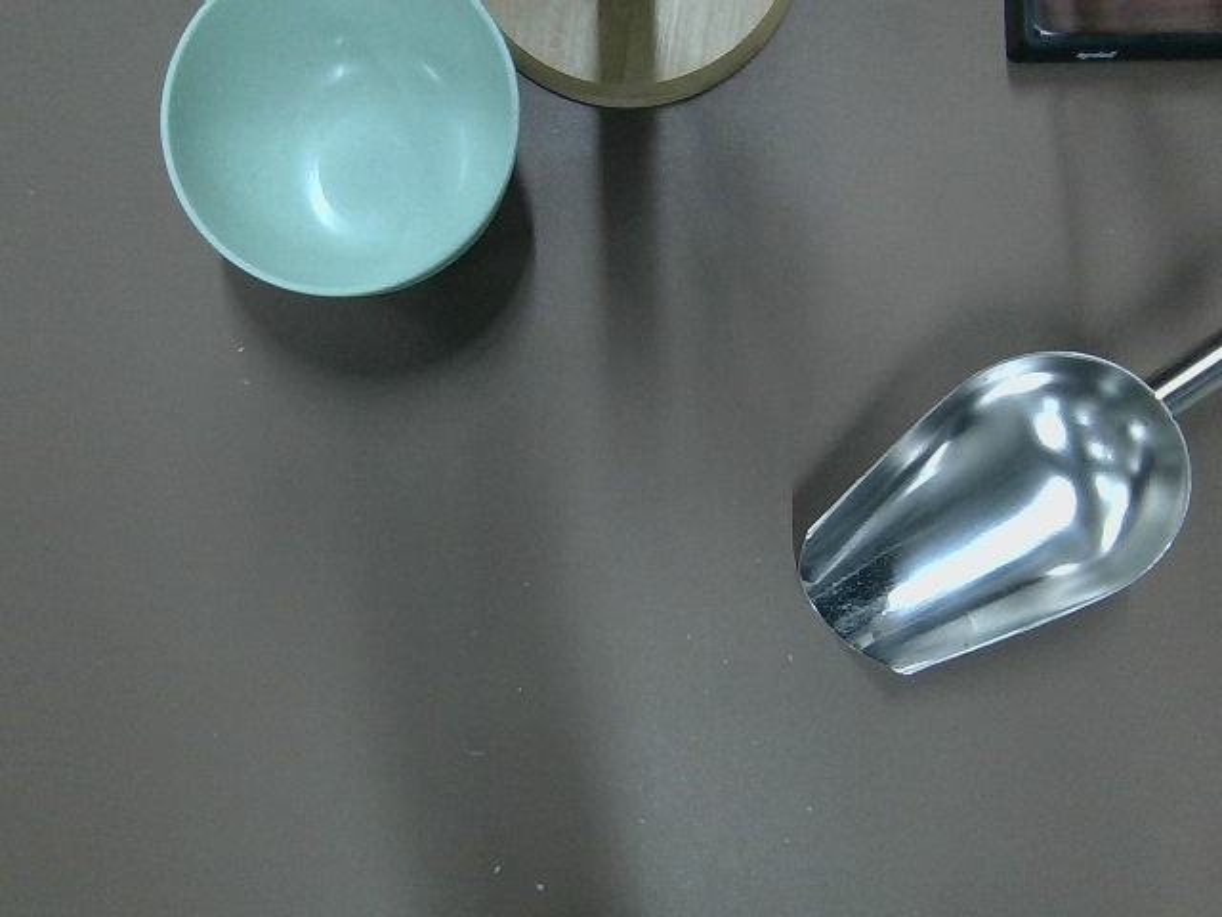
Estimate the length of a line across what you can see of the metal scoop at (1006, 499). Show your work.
Physical span ≈ 14.9 cm
Opposite edges: (802, 581), (1178, 430)
Span in the image = √((1178 − 802)² + (581 − 430)²) = 405 px
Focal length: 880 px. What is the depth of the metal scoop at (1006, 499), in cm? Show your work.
Distance from the camera = focal length × physical span ÷ span in the image = 880 × 14.9 ÷ 405 = 32.4 cm
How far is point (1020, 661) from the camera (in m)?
0.368
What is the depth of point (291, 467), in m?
0.379
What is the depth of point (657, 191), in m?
0.377
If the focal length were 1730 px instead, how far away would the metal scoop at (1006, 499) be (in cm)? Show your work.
Distance from the camera = focal length × physical span ÷ span in the image = 1730 × 14.9 ÷ 405 = 63.6 cm
